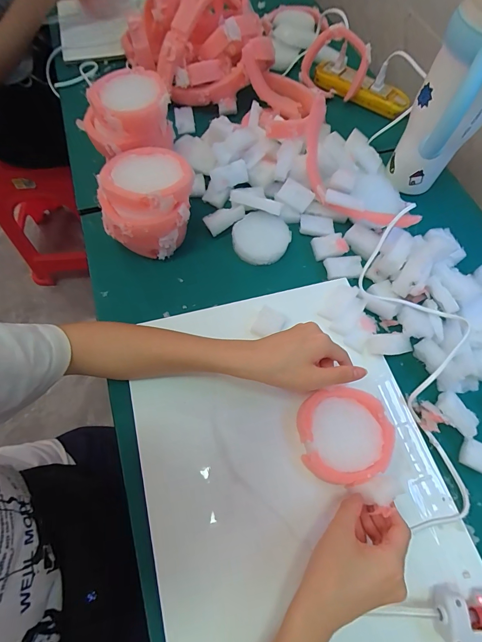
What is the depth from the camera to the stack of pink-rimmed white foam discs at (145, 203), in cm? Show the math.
Edges: (148, 147), (148, 258)
Actual size parallel to the image plane ≈ 14.3 cm
Size in pixels = 258 - 147 = 111 px
Focal length ≈ 330 px
Depth = focal length * actual size / size in pixels = 330 * 14.3 / 111 = 42.5 cm
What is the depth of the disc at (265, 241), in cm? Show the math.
Edges: (231, 238), (291, 238)
Actual size parallel to the image plane ≈ 8.4 cm
Size in pixels = 291 - 231 = 60 px
Depth = focal length * actual size / size in pixels = 330 * 8.4 / 60 = 46.2 cm
